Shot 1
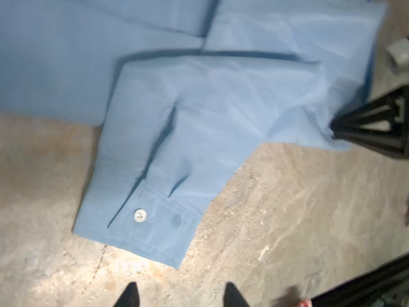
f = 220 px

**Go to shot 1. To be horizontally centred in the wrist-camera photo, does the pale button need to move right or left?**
right

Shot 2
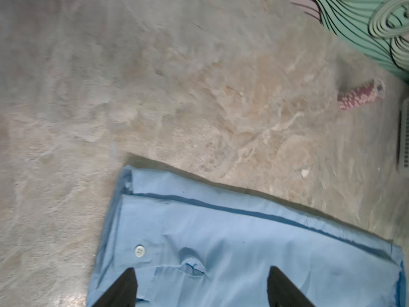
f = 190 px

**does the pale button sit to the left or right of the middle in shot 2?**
left

